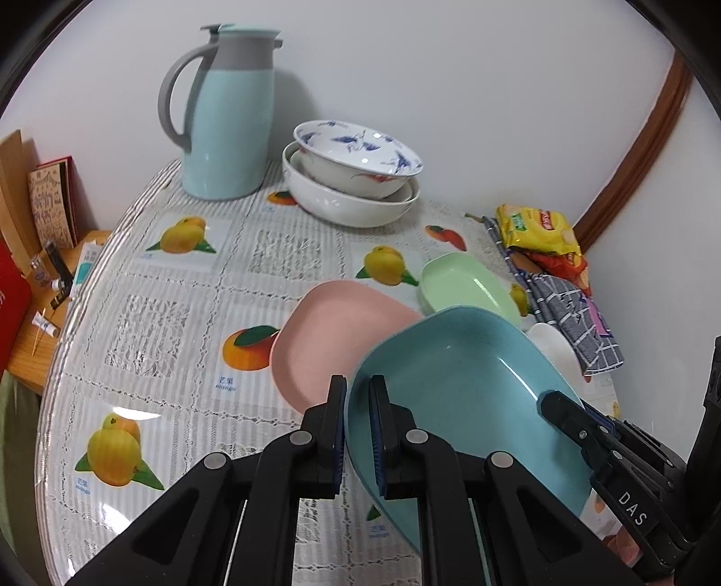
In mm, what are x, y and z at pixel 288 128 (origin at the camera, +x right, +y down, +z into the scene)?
(-110, -302, 369)

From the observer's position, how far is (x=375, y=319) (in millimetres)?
268

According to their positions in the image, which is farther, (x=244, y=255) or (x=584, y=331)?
(x=584, y=331)

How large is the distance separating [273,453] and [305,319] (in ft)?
0.596

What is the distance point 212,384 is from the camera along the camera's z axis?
0.648ft

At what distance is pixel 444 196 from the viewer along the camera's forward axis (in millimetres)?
507

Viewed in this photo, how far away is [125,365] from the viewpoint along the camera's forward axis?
173 millimetres

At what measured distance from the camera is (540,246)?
0.438m

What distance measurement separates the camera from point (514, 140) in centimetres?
40.1

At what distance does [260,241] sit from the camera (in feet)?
0.971

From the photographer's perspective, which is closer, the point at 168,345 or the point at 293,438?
the point at 293,438

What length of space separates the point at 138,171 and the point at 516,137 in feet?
2.408

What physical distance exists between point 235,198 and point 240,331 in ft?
0.684

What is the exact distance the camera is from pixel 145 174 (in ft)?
1.194

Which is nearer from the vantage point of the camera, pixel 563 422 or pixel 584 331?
pixel 563 422

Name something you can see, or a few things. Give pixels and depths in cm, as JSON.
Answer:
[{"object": "tabletop", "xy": [189, 288], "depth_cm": 23.4}, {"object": "pink plate", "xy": [324, 333], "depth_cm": 24.9}]

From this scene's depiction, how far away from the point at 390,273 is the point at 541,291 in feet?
0.887

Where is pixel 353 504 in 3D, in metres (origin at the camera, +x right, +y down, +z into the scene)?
(-0.002, 0.147, 0.178)
